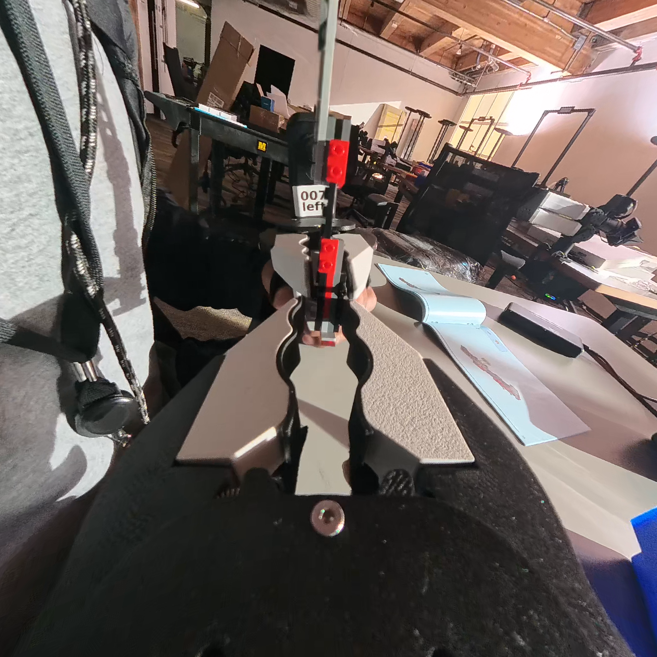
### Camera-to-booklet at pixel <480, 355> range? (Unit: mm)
Approx. 385 mm.

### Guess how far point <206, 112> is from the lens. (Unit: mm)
Approx. 1514 mm.

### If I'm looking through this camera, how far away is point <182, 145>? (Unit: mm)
Approx. 2124 mm.

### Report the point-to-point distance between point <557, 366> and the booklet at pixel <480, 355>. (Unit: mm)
Approx. 153 mm.

